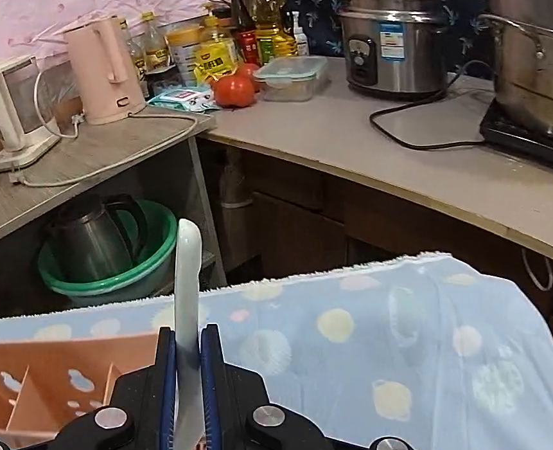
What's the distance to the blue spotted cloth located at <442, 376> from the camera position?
~31.2 cm.

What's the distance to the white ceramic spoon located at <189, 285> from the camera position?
~10.7 cm.

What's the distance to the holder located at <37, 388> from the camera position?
~21.6 cm.

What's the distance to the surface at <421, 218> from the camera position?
~61.5 cm.

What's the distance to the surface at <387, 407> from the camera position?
~30.0 cm.

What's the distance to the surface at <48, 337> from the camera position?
~37.8 cm.

